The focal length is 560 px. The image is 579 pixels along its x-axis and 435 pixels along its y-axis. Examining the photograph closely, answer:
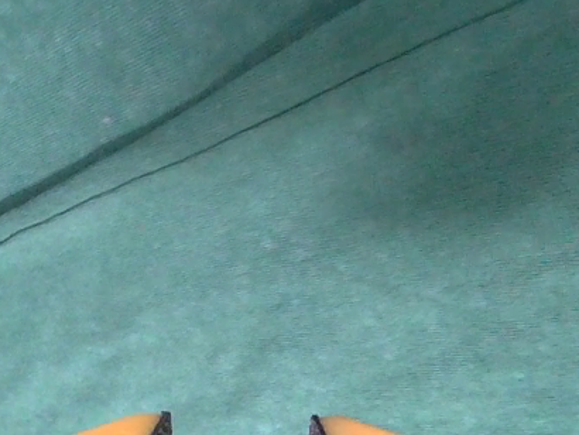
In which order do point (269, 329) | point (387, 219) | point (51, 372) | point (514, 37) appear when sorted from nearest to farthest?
point (514, 37) → point (387, 219) → point (269, 329) → point (51, 372)

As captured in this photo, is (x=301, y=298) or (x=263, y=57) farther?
(x=301, y=298)

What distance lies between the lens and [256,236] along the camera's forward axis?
0.128 meters

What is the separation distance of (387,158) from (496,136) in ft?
0.064

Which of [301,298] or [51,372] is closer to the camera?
[301,298]

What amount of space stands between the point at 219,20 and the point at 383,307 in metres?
0.071

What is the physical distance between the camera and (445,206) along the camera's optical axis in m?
0.113

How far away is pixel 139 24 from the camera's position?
112 mm

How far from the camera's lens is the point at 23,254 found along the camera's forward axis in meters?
0.148

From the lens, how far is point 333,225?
12.1 centimetres

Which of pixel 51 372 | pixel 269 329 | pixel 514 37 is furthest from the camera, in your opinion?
pixel 51 372

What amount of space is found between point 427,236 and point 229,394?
0.245 feet

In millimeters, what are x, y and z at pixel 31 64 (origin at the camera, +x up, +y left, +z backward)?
(35, 59, -123)

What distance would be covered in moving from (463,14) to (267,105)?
3.8 centimetres

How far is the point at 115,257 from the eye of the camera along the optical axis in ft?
0.465

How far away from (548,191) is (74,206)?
0.103 meters

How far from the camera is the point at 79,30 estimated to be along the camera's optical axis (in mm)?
116

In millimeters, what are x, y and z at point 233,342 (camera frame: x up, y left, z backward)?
(-33, 15, -145)

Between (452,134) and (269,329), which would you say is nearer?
(452,134)

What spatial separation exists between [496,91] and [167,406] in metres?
0.125

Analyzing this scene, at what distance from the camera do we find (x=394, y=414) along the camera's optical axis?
14.2cm

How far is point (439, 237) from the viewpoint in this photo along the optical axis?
0.116 m

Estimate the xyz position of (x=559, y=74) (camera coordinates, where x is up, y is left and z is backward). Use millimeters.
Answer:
(23, -44, -96)
